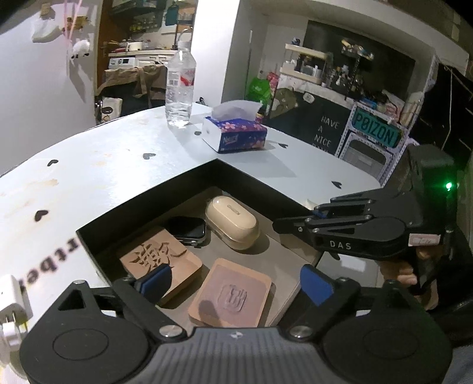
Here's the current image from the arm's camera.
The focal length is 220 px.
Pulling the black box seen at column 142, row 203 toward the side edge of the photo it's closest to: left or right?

left

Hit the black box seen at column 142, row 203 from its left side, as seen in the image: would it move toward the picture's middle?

yes

